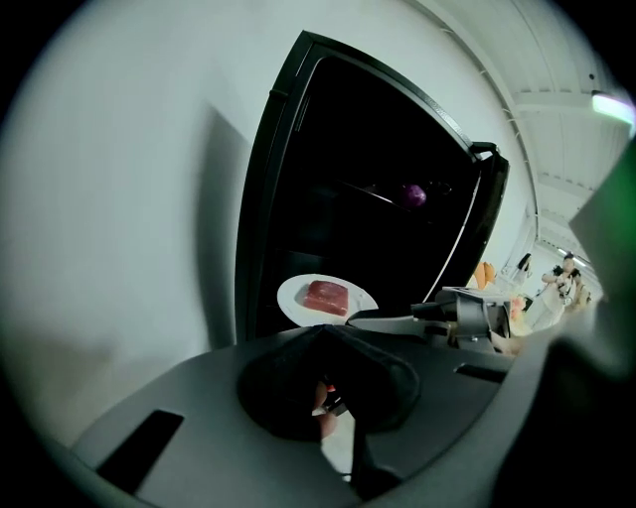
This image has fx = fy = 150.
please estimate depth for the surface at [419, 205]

About 232mm from the camera.

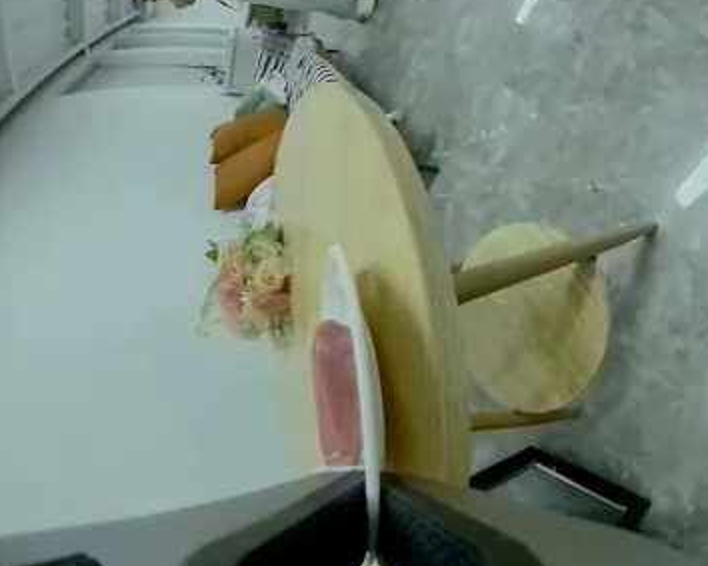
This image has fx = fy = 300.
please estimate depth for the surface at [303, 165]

About 289mm from the camera.

